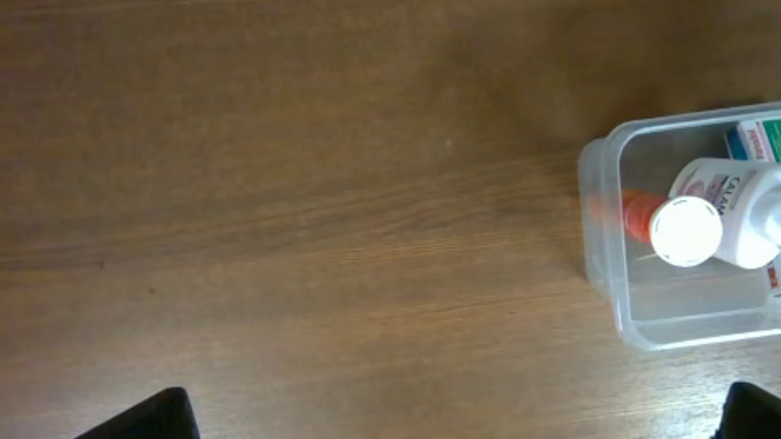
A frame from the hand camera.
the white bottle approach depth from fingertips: 7.2 inches
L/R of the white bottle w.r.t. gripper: right
